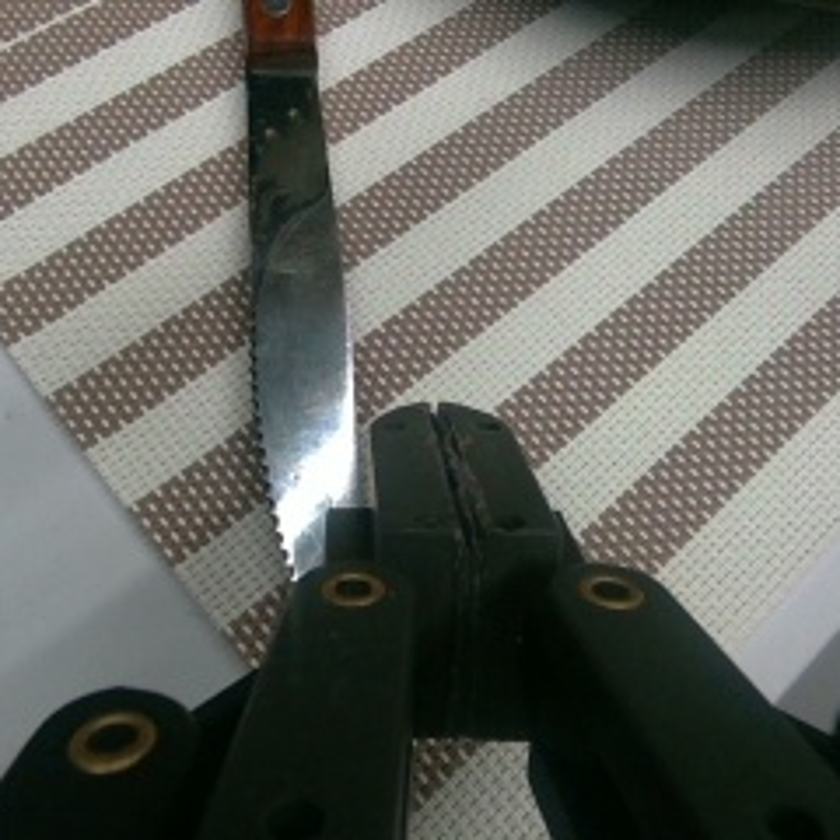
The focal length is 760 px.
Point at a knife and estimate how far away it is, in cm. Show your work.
Location: (302, 341)
Opposite edges: (254, 289), (342, 284)
Size in the image = √((342 - 254)² + (289 - 284)²) = 88 px
True size ≈ 1.4 cm
Distance = focal length · true size / size in the image = 760 · 1.4 / 88 = 12.1 cm
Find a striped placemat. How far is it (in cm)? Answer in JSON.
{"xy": [719, 218], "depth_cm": 13.8}
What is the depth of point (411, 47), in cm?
15.0
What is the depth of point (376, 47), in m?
0.15
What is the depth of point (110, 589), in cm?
10.8
